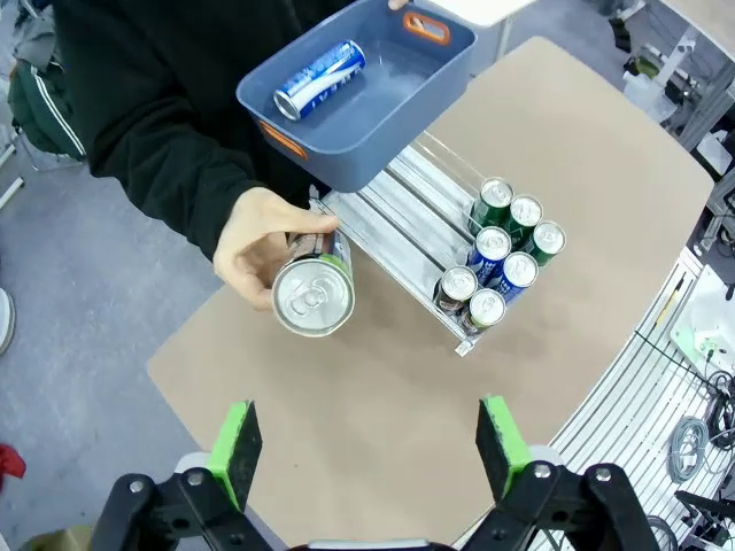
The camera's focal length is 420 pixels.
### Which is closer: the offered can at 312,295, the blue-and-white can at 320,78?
The offered can.

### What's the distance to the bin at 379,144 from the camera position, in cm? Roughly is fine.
About 43 cm from the camera.

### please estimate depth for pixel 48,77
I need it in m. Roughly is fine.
Approximately 1.32 m.

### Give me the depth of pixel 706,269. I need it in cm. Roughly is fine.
80 cm or so.

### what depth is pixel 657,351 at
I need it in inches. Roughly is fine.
30 in, roughly.

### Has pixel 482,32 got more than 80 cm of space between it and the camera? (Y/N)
Y

